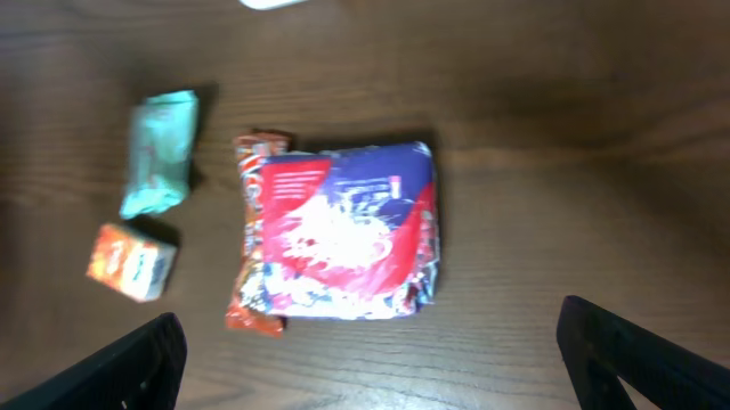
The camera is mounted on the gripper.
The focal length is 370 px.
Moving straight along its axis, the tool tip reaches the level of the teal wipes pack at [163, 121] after 26.0 cm.
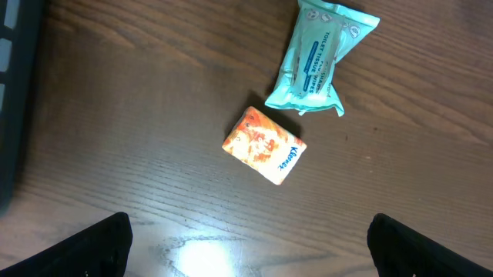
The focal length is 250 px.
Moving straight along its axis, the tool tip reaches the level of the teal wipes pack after 19.5 cm.
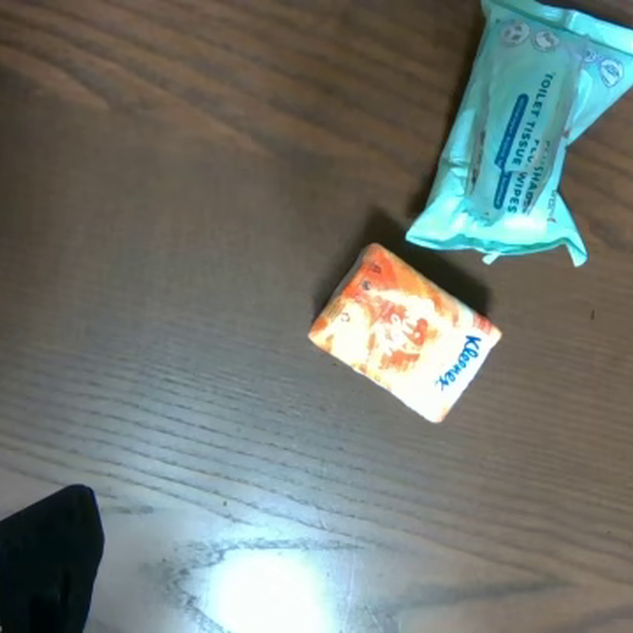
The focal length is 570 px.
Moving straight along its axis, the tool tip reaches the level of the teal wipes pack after 19.5 cm.
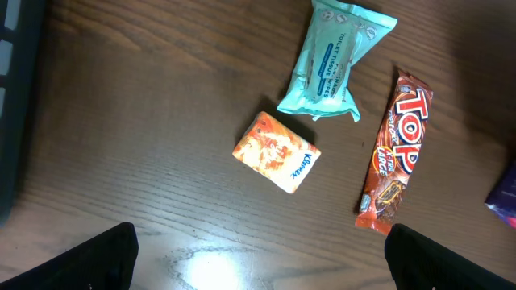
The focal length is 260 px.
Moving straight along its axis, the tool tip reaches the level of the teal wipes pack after 19.5 cm.
